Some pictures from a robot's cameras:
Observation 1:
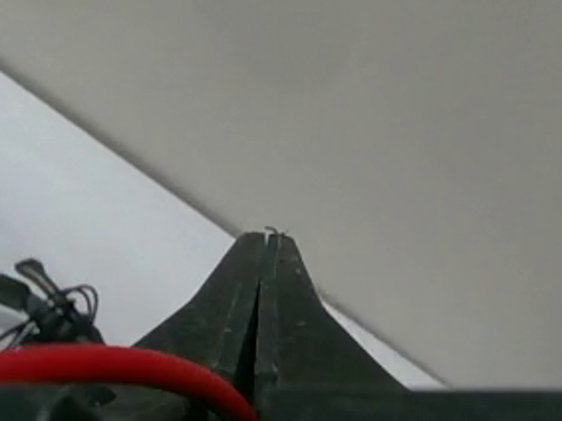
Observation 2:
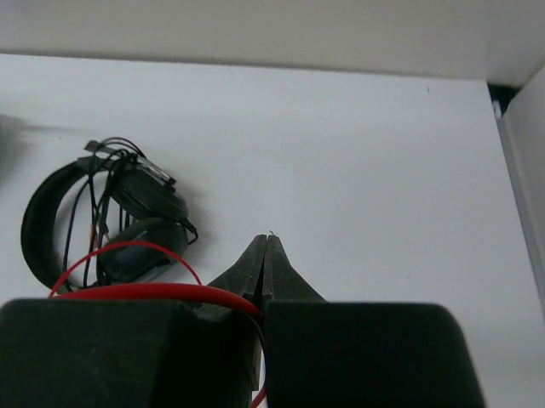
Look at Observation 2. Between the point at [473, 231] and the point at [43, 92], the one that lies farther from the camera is the point at [43, 92].
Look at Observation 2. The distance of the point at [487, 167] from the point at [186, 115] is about 16.3 inches.
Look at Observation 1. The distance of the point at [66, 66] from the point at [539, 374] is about 20.0 inches.
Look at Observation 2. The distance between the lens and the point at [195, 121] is 18.2 inches.
